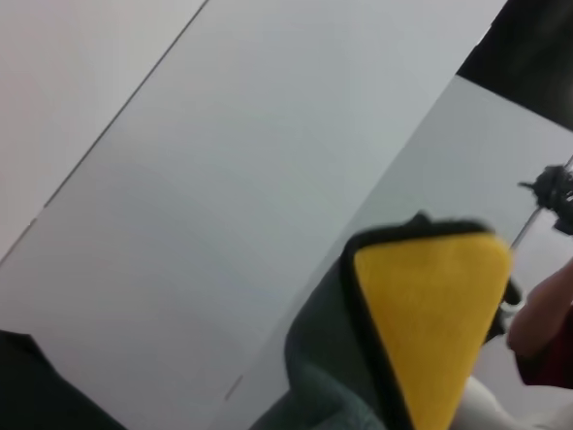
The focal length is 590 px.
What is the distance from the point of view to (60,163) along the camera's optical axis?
796mm

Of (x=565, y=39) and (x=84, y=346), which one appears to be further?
(x=565, y=39)

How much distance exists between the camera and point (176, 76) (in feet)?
2.828

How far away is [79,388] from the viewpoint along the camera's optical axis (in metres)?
0.805

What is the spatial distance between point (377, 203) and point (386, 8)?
66.0 centimetres

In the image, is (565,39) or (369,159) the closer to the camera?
(369,159)

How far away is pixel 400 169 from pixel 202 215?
811 millimetres

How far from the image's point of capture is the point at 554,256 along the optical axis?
1.435 meters

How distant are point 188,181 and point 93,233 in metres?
0.150

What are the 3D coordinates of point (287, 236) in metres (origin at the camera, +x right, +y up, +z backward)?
(0.001, -0.031, -0.845)

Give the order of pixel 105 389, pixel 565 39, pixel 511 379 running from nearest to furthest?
1. pixel 105 389
2. pixel 511 379
3. pixel 565 39

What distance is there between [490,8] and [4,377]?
2.809 ft

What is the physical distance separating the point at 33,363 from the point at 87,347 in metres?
0.079

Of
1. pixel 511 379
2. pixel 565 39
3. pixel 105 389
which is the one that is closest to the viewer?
pixel 105 389

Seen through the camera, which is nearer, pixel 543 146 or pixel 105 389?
pixel 105 389

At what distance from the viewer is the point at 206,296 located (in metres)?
0.825

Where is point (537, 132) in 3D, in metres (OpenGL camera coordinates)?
(0.647, 0.213, -1.553)

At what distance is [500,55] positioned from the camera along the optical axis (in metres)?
3.989

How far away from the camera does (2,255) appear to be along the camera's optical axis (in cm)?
80.4

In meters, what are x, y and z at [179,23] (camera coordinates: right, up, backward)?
(-0.156, 0.281, -0.866)

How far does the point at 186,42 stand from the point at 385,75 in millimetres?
300

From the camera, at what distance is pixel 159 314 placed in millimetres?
817

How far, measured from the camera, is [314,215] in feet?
2.801
